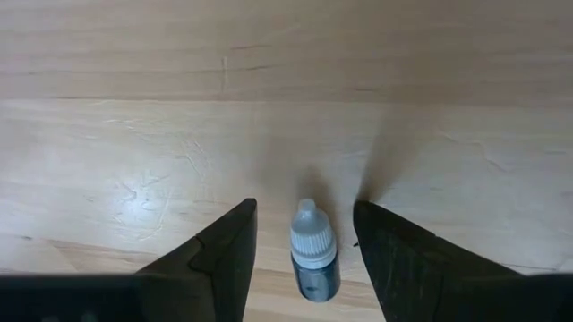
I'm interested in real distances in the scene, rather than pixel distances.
| the point at column 525, row 80 / the point at column 438, row 109 distance | 2cm |
| the point at column 265, row 207 camera depth | 11cm |
| the point at column 209, row 238 to the point at column 243, row 251 straight line | 1cm |
| the point at column 265, row 207 to the point at column 551, row 140 dist | 9cm |
| the point at column 525, row 80 distance to camera | 7cm |
| the point at column 209, row 238 camera depth | 7cm |
